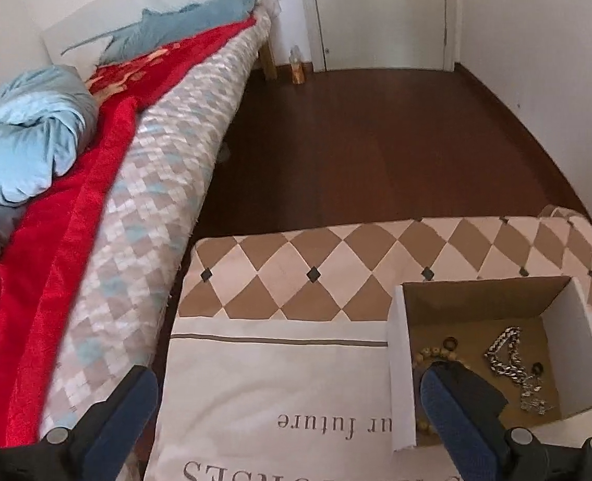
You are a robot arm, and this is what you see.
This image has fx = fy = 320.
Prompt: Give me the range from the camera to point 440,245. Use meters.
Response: 0.334 m

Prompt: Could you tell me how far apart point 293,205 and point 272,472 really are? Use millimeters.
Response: 922 mm

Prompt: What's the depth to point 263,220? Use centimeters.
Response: 104.9 cm

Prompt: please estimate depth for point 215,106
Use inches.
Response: 27.5 in

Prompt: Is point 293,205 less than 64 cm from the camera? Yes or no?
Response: no

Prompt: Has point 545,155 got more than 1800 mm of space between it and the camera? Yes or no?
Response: no

